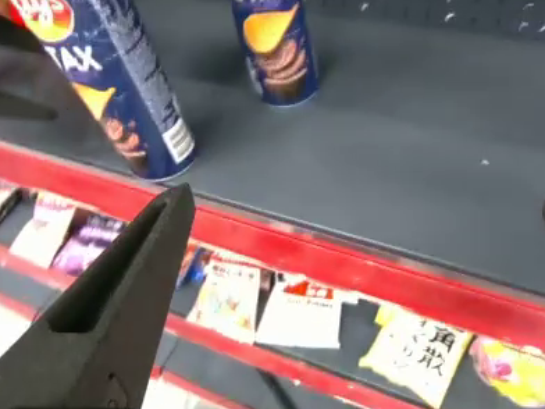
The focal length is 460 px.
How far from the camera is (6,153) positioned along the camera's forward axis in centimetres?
51.3

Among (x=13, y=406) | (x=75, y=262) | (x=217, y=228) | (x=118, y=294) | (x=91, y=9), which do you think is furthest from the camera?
(x=75, y=262)

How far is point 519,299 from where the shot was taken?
29.3 cm

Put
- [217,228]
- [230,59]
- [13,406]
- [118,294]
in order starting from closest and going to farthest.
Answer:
[13,406] → [118,294] → [217,228] → [230,59]

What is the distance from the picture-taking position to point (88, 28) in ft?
1.041

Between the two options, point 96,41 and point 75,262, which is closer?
point 96,41

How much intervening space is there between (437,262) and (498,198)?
0.077m

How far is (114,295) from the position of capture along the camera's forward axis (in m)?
0.090

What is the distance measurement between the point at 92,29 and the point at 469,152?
295 millimetres

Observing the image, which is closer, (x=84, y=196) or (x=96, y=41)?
(x=96, y=41)

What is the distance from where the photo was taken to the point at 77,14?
1.016 feet

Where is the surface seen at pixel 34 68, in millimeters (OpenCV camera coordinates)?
(-281, -162, 603)

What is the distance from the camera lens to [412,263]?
0.323 meters

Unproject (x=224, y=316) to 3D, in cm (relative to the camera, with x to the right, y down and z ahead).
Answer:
(-7.6, 18.5, 78.1)

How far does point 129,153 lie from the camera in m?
0.404

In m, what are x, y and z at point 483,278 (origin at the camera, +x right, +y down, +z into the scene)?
(0.146, 0.052, 0.306)

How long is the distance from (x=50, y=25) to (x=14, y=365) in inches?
11.78

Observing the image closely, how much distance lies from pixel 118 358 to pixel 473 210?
313mm

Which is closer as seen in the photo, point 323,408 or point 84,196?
point 84,196

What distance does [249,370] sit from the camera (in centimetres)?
113.3

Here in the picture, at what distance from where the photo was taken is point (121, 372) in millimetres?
89

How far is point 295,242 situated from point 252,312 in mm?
429
